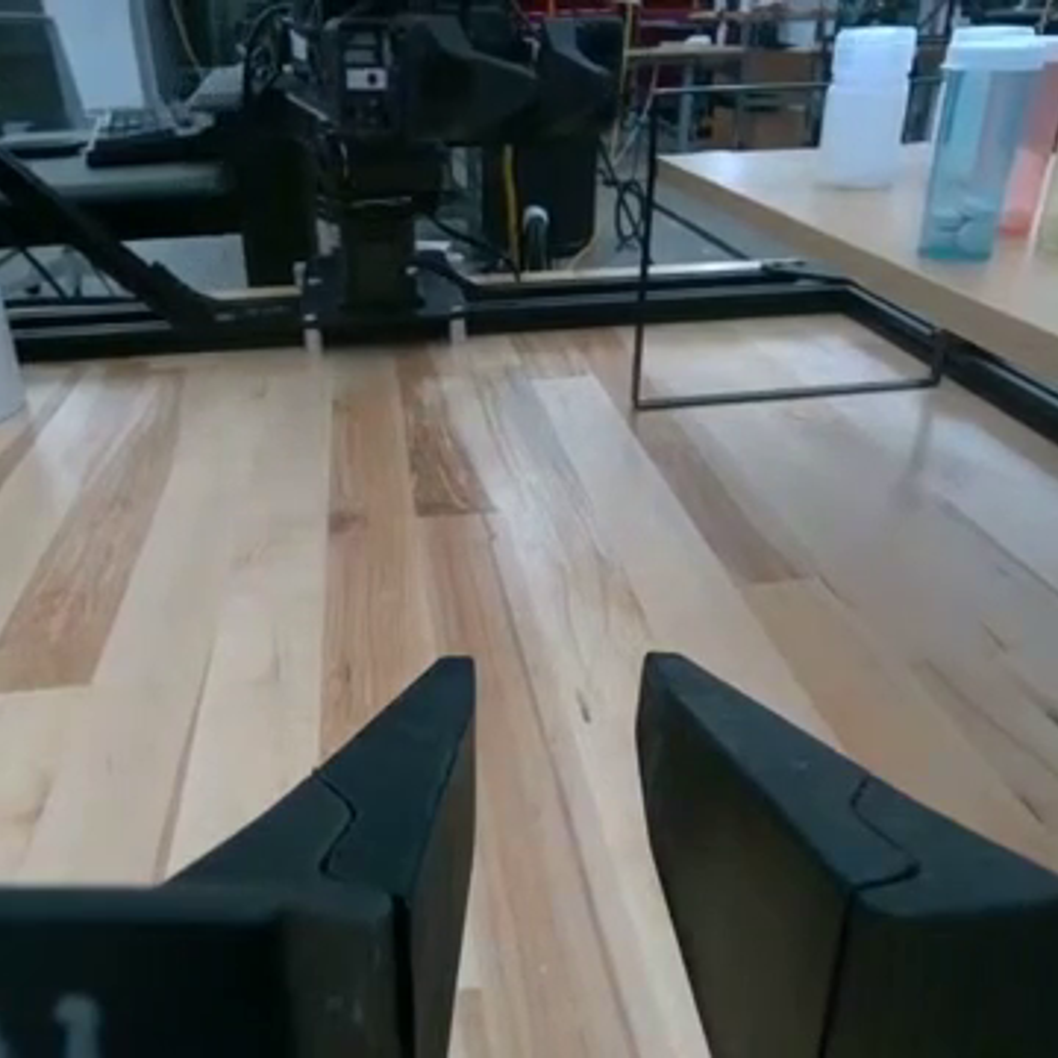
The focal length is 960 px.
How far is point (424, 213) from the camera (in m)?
0.687
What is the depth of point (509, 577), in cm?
42.4
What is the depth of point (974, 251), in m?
0.301
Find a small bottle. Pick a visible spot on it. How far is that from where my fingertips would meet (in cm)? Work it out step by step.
Where the fingertips would meet: pixel (559, 698), depth ≈ 10.9 cm
Small bottle: pixel (991, 72), depth ≈ 28.3 cm
Ahead = object depth − fingertip depth = 28.3 − 10.9 = 17.4 cm
Right of the fingertips ≈ 14.6 cm
Down from the fingertips ≈ -15.7 cm
Total distance = √(ahead² + right² + down²) = √(17.4² + 14.6² + (-15.7)²) = 27.6 cm
